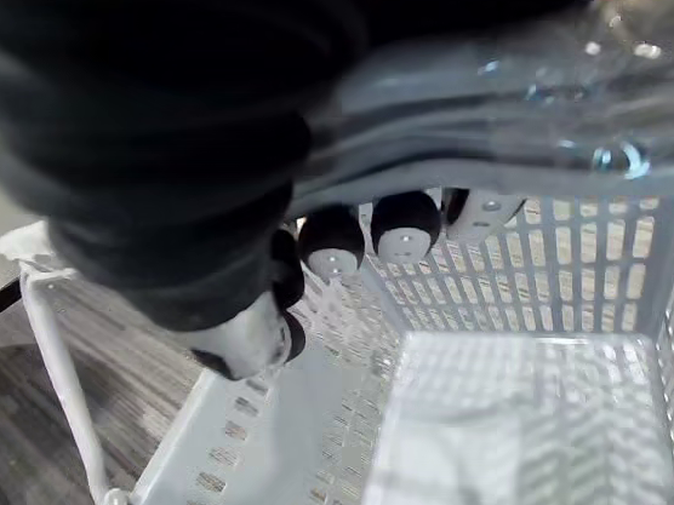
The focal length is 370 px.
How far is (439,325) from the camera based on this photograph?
35.3cm

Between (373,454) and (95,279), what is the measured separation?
0.318 metres

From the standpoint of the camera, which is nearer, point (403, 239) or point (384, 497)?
point (403, 239)

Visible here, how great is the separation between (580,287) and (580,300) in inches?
0.68

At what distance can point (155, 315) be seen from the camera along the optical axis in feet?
0.244

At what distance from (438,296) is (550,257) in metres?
0.097

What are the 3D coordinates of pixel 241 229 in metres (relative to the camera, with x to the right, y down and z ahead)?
(-0.016, -0.004, 0.061)

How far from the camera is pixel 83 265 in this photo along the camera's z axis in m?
0.065

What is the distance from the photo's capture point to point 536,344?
0.322 meters

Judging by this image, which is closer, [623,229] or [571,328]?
[623,229]

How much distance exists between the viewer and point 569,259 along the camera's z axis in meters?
0.257

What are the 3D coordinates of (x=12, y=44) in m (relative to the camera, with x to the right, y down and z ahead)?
(-0.039, -0.025, 0.045)

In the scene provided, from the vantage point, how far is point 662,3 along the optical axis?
0.207 feet

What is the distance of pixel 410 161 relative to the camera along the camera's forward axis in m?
0.078

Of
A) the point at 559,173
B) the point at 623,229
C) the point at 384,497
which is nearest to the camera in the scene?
the point at 559,173

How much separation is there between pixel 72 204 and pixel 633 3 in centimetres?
9.6

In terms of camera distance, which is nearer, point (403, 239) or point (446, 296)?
point (403, 239)

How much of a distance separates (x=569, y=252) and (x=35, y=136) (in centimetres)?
28.2

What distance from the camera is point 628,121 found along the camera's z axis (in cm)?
6.8

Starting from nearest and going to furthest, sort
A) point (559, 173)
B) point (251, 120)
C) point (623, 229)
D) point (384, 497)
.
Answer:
1. point (251, 120)
2. point (559, 173)
3. point (623, 229)
4. point (384, 497)

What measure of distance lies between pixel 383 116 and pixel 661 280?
0.262m

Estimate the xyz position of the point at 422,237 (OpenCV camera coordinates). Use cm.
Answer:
(2.1, -0.3, 9.1)

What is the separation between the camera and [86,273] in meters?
0.067
